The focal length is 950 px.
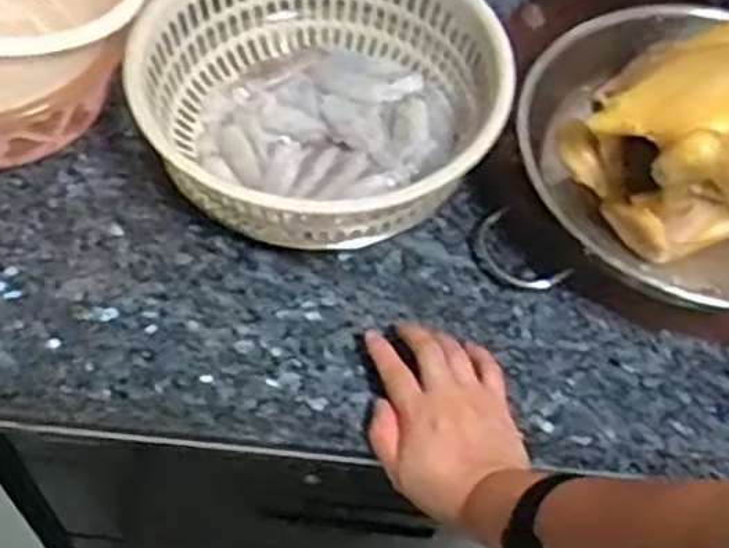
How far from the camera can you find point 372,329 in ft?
2.335

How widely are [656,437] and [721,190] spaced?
6.90 inches

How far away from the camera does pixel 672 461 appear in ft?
2.176

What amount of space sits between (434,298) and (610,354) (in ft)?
0.450

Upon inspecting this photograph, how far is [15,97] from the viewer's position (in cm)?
70.8

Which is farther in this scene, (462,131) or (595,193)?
(462,131)

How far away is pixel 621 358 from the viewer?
0.720 meters

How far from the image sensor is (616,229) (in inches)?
28.19

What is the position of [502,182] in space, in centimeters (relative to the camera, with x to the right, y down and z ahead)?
(10.7, -7.0, 75.6)

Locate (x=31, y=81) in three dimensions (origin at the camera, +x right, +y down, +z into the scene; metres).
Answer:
(-0.251, -0.145, 0.713)

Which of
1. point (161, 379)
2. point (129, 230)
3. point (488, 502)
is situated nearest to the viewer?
point (488, 502)

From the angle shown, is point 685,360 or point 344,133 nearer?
point 685,360

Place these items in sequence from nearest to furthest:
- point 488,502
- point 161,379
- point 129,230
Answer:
point 488,502
point 161,379
point 129,230

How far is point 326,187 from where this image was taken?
0.749 m

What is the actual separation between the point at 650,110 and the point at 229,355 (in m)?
0.334

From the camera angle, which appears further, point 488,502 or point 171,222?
point 171,222

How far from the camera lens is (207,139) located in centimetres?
78.7

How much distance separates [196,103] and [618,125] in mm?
349

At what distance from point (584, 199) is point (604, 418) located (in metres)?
0.163

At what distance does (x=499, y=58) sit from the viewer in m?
0.754

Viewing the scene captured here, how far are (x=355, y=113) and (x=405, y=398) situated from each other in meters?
0.273

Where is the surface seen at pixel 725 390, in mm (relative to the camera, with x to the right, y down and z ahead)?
(263, 86, 708)

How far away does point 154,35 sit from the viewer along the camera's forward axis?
0.754 metres
